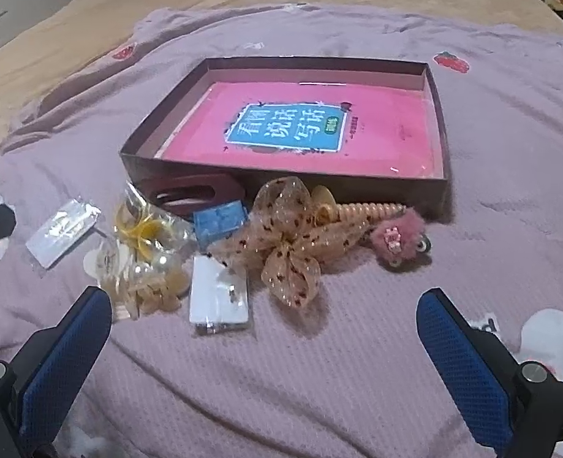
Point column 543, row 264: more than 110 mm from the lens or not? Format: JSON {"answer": true}
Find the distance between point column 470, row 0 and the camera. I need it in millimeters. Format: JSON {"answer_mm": 723}
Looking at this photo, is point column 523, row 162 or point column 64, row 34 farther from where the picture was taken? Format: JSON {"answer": "point column 64, row 34"}
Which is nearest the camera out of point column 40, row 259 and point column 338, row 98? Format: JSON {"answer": "point column 40, row 259"}
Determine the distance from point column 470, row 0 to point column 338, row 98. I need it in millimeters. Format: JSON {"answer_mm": 637}
